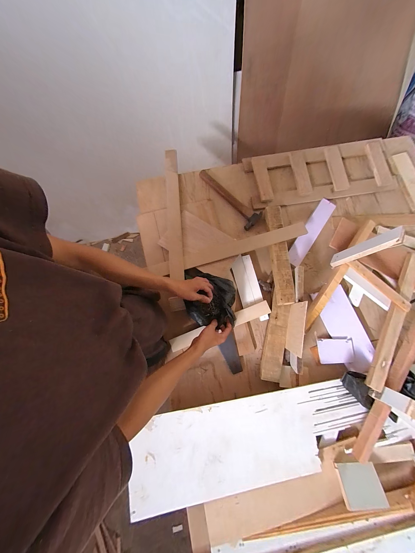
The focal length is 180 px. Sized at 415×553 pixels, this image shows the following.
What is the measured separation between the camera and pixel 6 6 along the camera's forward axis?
69.1 centimetres

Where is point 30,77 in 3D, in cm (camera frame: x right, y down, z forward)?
(-87.7, -98.6, 88.9)

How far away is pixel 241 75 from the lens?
1026 millimetres

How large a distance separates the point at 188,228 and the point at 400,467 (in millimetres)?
1053

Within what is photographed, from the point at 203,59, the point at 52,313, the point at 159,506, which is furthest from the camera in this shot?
the point at 203,59

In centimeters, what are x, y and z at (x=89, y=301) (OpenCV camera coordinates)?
(-20.2, 4.3, 30.8)

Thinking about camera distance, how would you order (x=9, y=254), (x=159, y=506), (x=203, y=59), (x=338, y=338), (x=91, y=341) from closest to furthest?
(x=9, y=254)
(x=91, y=341)
(x=159, y=506)
(x=338, y=338)
(x=203, y=59)

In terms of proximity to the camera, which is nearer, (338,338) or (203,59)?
(338,338)

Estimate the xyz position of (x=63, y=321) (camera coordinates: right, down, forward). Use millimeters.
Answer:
(-208, 65, 259)

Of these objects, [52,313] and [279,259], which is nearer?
[52,313]

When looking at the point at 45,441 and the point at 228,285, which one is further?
the point at 228,285

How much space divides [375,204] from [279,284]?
1.984ft

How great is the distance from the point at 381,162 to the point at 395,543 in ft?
4.19

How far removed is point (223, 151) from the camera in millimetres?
1239

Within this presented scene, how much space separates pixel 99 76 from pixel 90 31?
0.16 meters

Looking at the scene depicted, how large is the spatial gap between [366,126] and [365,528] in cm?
200.1

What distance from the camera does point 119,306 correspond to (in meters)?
0.36

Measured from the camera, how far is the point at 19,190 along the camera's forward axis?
25.0 centimetres

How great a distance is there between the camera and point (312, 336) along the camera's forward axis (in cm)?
64.5

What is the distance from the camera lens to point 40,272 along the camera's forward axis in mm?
242

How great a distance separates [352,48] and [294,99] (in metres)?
0.34

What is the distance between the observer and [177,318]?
2.072ft

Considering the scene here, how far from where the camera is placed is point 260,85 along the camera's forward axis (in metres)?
1.09
